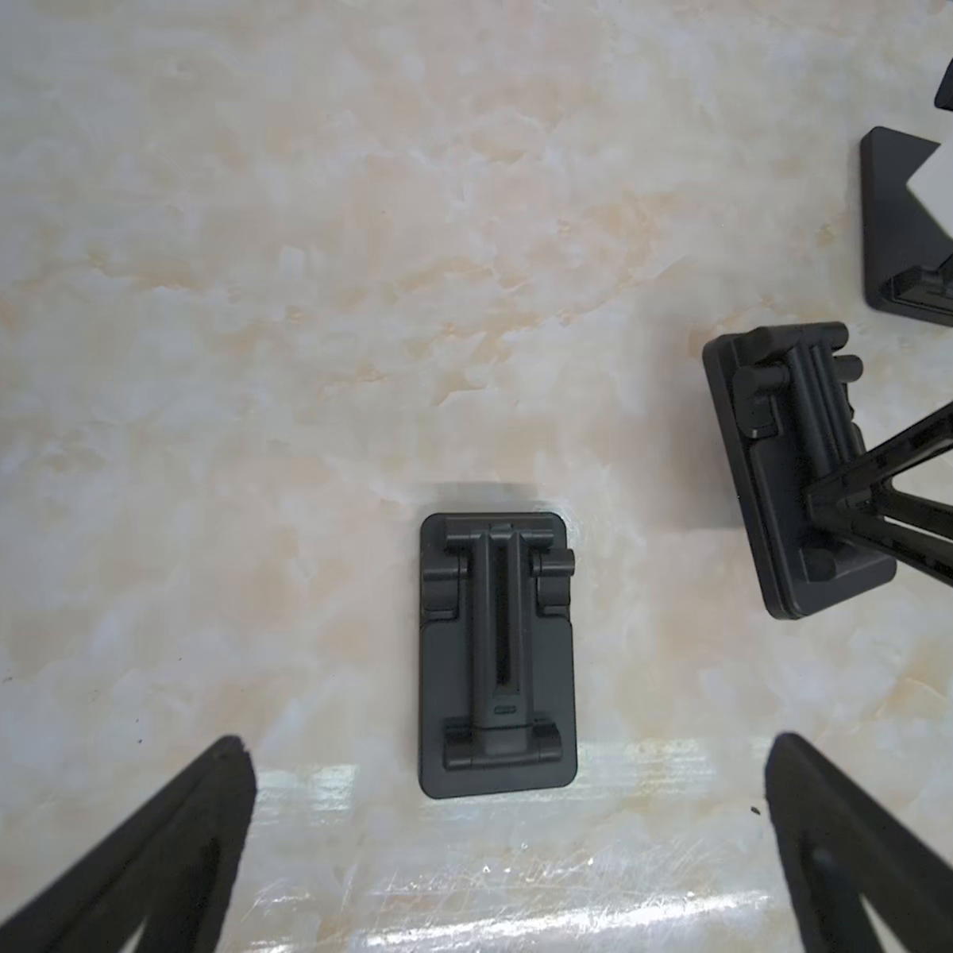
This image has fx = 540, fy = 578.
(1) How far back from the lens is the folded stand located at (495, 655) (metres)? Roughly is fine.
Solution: 0.23 m
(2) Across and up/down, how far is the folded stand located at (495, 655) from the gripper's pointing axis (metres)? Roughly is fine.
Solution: 0.01 m left; 0.08 m down
